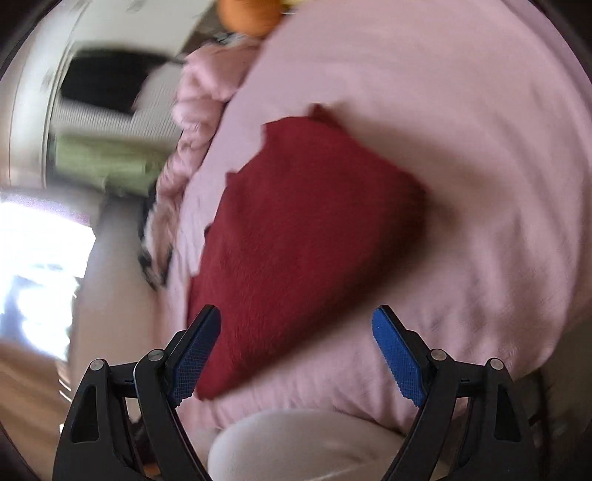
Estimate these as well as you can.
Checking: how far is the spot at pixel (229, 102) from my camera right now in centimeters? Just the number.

70.6

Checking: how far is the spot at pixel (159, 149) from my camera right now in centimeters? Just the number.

142.4

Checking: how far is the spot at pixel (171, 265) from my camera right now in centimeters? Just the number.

102.1

